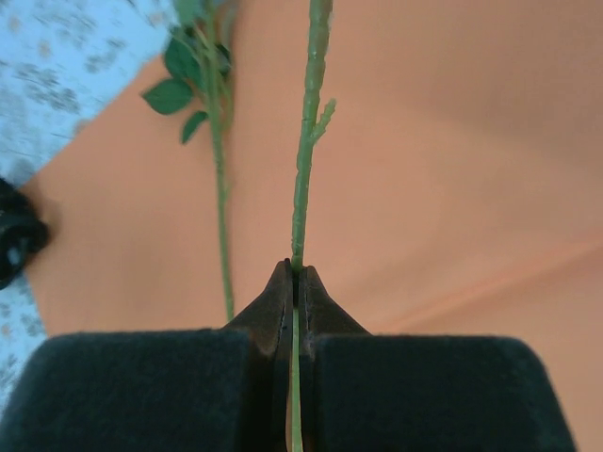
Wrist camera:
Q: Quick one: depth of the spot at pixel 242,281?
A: The camera is 28.8 cm from the spot at pixel 242,281.
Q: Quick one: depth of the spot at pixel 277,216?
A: The camera is 27.5 cm from the spot at pixel 277,216.
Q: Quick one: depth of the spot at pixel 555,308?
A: The camera is 20.9 cm from the spot at pixel 555,308.
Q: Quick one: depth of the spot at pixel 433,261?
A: The camera is 23.3 cm from the spot at pixel 433,261.
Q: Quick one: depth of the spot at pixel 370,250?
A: The camera is 24.8 cm from the spot at pixel 370,250.
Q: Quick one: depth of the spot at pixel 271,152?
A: The camera is 27.6 cm from the spot at pixel 271,152.
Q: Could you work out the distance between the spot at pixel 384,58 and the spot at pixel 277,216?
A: Estimated: 13.0 cm.
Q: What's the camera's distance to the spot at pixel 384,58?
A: Maybe 24.2 cm.
